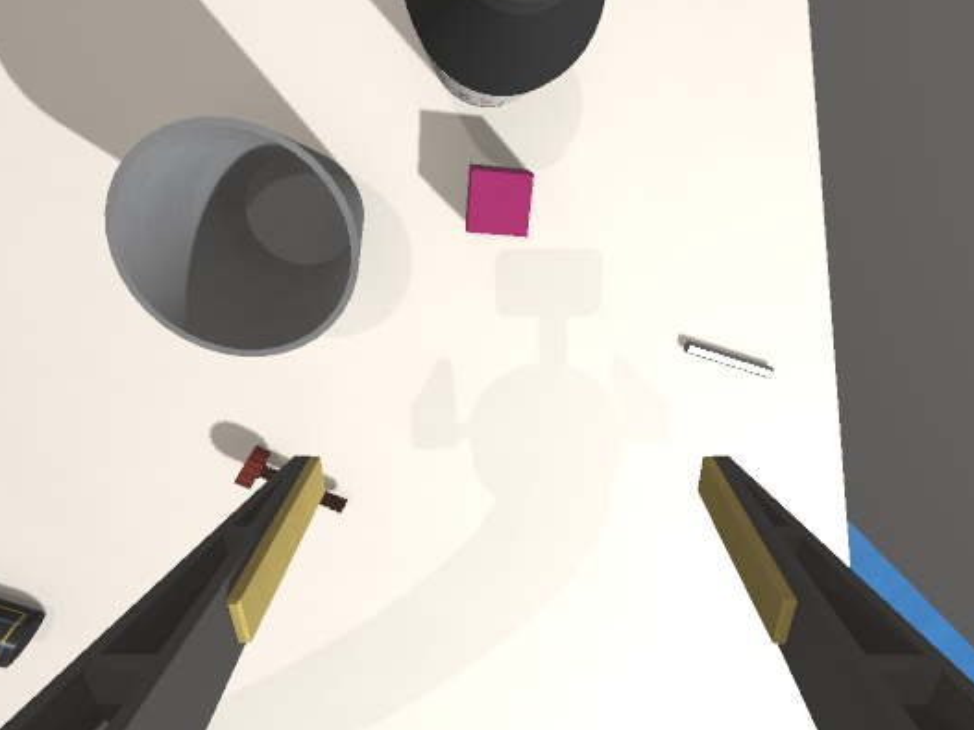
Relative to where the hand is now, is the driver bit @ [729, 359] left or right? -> right
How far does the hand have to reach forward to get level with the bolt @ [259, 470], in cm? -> 15.4cm
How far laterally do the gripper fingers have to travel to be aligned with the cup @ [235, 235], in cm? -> left by 13.6cm
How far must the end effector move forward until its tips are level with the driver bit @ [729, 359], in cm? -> 19.4cm
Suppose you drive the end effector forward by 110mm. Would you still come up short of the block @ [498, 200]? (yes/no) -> yes
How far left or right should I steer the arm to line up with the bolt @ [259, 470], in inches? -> left by 5.7in
